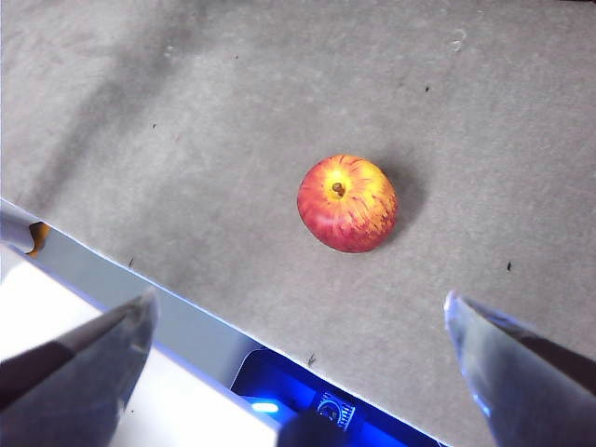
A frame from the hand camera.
(1) Where does the apple sit laterally compared with the fingertips?
Solution: 3.0 centimeters to the right.
